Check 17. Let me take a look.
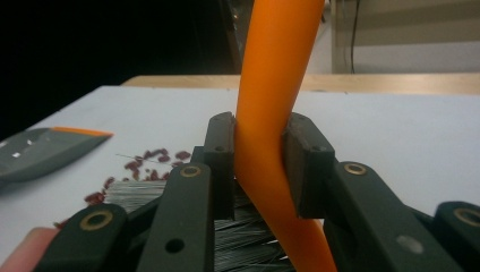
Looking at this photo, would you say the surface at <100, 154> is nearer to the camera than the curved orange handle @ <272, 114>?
No

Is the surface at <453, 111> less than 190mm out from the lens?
No

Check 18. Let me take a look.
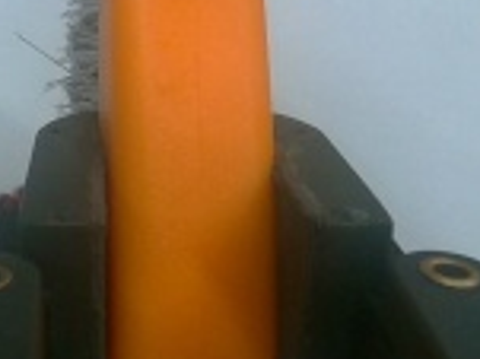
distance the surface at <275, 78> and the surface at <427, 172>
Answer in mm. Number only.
61

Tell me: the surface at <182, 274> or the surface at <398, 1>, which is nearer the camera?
surface at <182, 274>

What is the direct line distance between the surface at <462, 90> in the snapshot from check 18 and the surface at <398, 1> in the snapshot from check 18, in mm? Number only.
43

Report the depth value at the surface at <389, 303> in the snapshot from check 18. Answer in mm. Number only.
75

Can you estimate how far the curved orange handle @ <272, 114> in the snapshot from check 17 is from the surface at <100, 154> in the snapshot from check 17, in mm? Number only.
361

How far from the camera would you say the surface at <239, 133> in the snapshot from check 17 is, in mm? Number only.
92

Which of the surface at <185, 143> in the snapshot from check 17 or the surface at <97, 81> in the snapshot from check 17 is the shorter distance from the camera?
surface at <185, 143> in the snapshot from check 17

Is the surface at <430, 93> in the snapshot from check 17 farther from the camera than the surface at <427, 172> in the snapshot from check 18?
Yes

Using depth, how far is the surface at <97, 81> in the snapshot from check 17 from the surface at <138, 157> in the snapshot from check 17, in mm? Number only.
895

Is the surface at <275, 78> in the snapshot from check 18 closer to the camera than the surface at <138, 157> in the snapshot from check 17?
Yes

